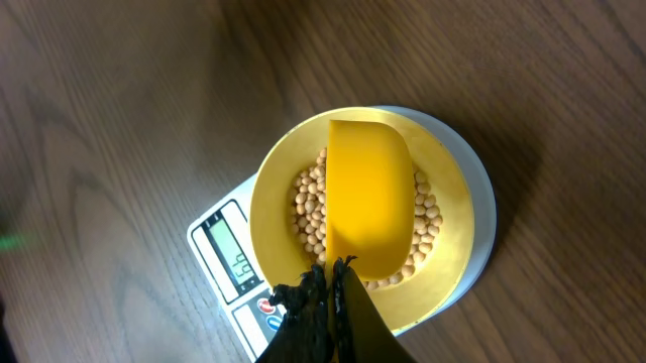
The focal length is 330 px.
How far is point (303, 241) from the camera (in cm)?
21.0
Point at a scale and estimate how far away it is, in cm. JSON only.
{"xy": [218, 236], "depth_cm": 26.3}
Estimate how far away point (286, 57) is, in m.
0.277
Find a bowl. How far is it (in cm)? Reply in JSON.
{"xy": [407, 301], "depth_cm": 17.7}
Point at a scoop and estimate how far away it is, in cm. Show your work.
Pixel: (368, 174)
Opposite edges: (370, 122), (370, 279)
Size in pixels = 279 − 122 = 157 px
Actual size ≈ 6.0 cm
Distance = focal length × actual size ÷ size in pixels = 330 × 6.0 ÷ 157 = 12.6 cm
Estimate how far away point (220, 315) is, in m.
0.278
